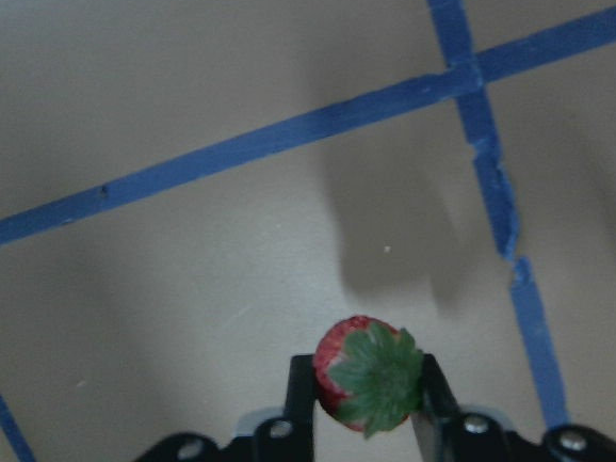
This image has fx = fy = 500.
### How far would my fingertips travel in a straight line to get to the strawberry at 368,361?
1.3 in.

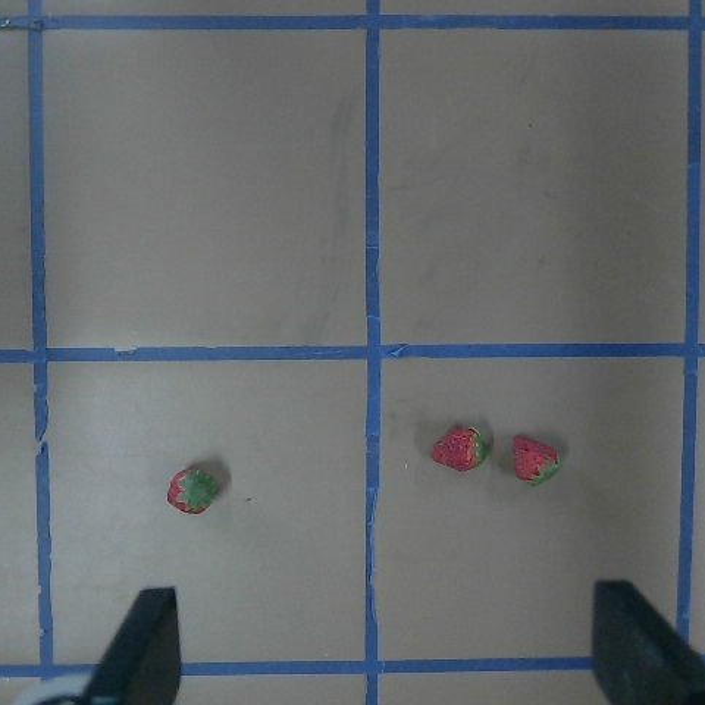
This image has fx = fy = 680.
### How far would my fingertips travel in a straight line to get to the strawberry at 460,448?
13.0 in.

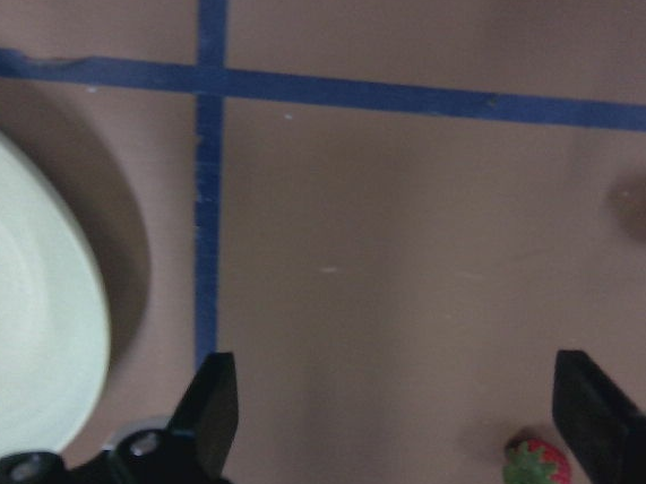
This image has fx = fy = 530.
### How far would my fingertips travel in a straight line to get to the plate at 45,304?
5.5 in.

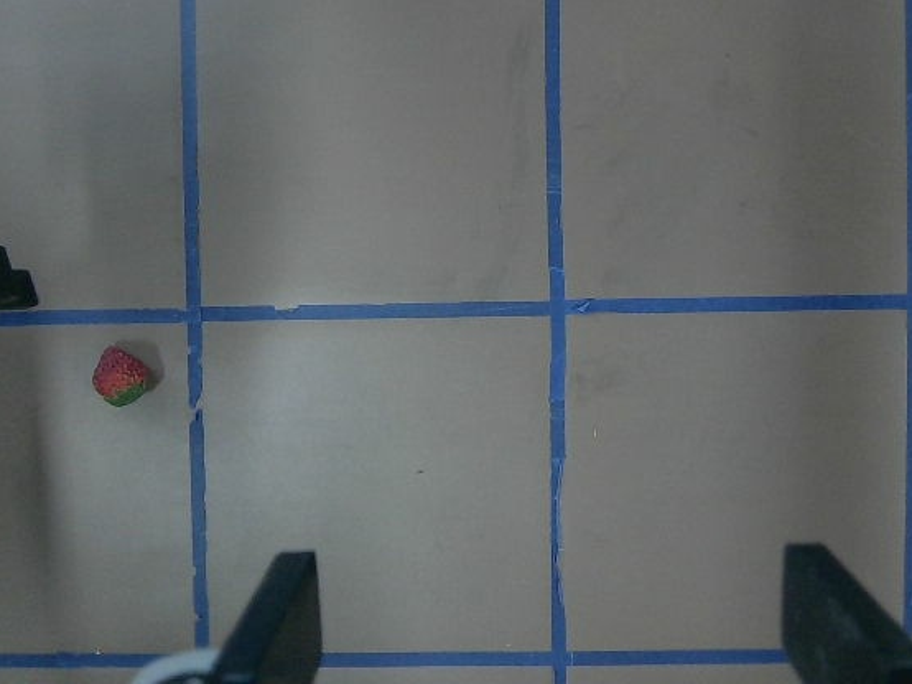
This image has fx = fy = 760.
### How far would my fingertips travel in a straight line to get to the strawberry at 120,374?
16.1 in.

